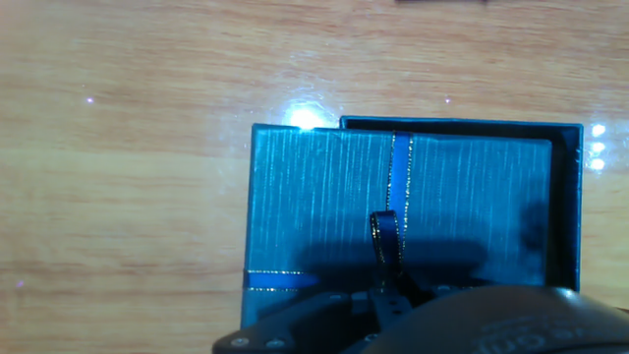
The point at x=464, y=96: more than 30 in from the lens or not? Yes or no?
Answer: No
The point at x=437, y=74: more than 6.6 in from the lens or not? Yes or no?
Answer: Yes
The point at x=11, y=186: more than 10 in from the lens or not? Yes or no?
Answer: Yes
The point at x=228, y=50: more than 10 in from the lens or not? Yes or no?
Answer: Yes
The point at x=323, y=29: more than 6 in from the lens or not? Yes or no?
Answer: Yes
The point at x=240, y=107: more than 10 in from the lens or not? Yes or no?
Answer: Yes
